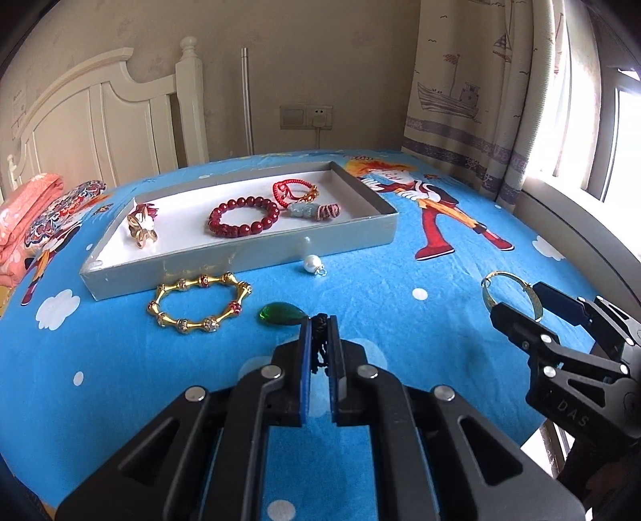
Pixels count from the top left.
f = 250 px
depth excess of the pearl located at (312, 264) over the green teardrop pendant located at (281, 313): 3.6cm
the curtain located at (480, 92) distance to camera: 39.3cm
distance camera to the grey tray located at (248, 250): 18.1cm
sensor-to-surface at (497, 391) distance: 10.7cm
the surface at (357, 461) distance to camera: 8.8cm
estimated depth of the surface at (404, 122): 74.8cm
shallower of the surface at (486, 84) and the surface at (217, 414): the surface at (217, 414)
